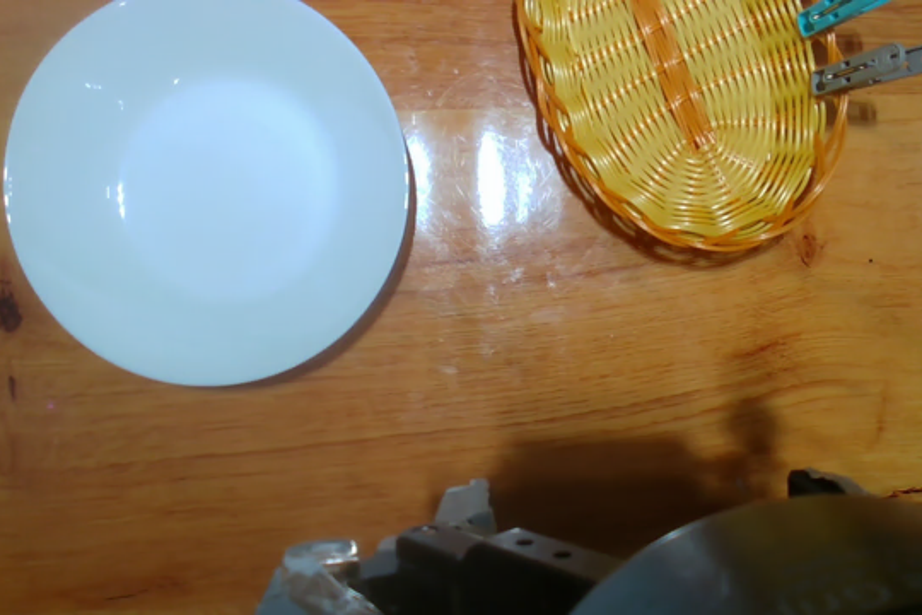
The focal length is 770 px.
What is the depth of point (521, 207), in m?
0.42
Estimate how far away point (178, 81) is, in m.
0.41
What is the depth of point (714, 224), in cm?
39.9
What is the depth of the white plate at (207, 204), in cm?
39.1
